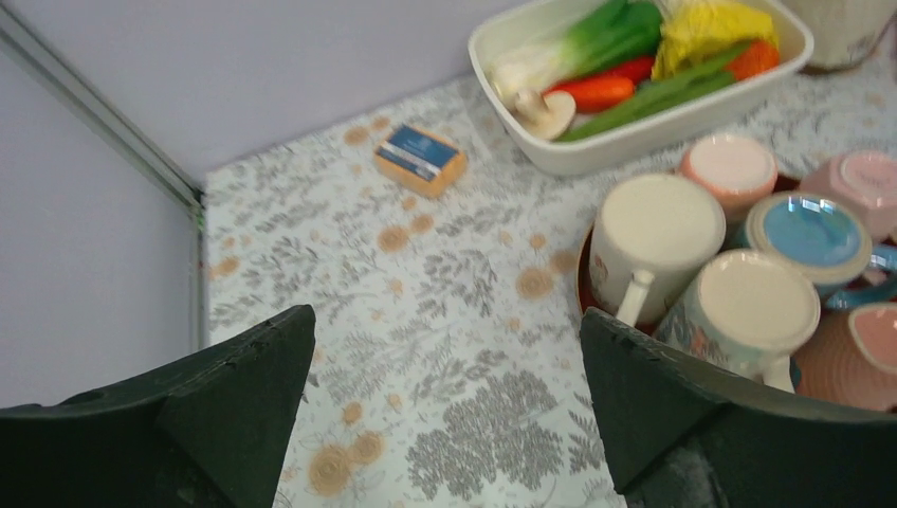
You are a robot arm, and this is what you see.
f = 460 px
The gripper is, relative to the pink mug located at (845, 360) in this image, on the left.
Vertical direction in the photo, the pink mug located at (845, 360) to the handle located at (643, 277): up.
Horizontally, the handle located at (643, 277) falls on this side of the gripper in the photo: right
